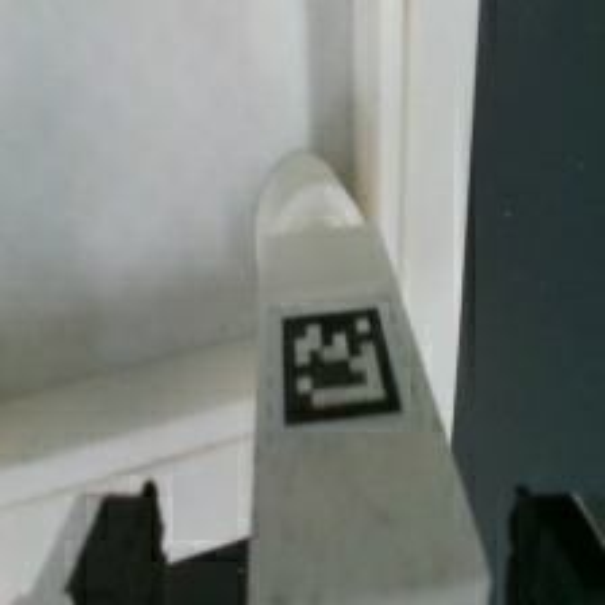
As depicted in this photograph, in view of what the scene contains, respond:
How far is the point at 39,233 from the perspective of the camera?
5.22 inches

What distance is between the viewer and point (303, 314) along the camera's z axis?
0.294 feet

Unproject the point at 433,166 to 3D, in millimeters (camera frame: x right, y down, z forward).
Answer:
(38, -22, 127)

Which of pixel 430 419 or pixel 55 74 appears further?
pixel 55 74

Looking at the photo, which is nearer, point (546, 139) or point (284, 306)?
point (284, 306)

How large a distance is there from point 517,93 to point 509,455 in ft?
0.303

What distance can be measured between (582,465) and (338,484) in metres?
0.194

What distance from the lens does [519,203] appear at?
171 millimetres

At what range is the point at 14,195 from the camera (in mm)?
129

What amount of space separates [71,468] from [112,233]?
4.2 centimetres

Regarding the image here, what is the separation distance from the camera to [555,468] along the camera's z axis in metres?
0.205

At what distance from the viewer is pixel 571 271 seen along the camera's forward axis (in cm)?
18.3

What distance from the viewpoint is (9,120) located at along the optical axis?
125mm

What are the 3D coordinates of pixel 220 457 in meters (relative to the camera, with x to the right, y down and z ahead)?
(-0.027, 0.028, 0.132)

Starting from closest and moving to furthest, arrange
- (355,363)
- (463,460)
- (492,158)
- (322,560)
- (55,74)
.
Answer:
(322,560) < (355,363) < (55,74) < (492,158) < (463,460)

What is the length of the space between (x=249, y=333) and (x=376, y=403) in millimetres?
85

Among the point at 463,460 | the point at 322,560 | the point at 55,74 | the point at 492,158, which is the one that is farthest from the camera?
the point at 463,460

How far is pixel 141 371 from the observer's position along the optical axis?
14.5 centimetres

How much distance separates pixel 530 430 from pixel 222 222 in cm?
14.9

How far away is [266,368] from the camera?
0.081m

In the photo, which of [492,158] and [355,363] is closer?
[355,363]

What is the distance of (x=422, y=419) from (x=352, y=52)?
0.090 metres

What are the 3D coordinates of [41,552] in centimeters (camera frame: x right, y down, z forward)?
(-7.8, 4.2, 12.6)
